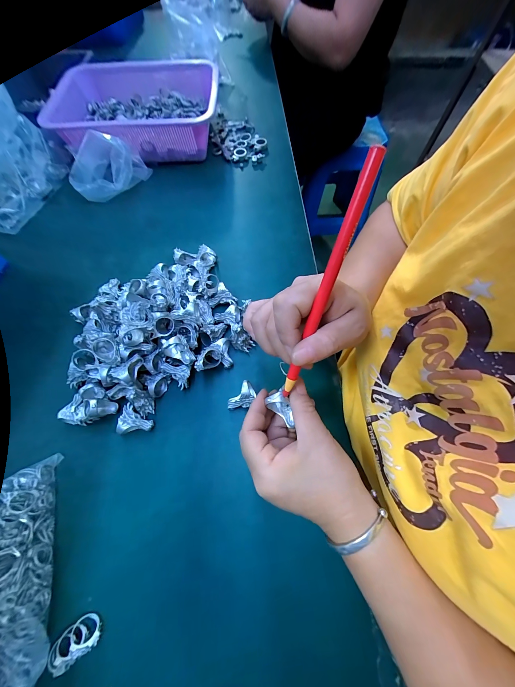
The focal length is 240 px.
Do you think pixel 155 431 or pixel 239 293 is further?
pixel 239 293

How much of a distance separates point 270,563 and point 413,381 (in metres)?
0.217

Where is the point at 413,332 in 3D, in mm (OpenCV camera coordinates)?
(122, -9, 188)

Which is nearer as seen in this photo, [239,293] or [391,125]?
[239,293]

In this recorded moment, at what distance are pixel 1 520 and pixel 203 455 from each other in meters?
0.177

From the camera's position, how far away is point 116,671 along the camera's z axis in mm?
205

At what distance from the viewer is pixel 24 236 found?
0.420m

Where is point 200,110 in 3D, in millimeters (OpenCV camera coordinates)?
(-113, -466, 481)

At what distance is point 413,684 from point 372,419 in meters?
0.153

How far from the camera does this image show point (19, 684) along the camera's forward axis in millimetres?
187

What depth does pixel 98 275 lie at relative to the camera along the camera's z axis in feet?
1.267

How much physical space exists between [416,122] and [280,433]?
1.884 meters

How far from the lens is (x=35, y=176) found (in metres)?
0.450

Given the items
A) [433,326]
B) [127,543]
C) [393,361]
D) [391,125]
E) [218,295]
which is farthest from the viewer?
[391,125]

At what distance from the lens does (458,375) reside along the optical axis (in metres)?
0.151

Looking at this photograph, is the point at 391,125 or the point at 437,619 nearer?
the point at 437,619

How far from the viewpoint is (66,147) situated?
441 mm

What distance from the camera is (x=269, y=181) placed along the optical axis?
448mm

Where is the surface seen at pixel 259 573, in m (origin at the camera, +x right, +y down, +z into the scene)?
(0.002, 0.219, 0.229)

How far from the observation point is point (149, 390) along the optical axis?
28.4cm

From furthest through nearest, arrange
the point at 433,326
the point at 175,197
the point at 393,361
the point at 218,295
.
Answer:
the point at 175,197 > the point at 218,295 > the point at 393,361 > the point at 433,326

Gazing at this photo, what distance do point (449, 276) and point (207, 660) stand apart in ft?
1.184

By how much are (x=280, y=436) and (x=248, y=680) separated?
20.2cm
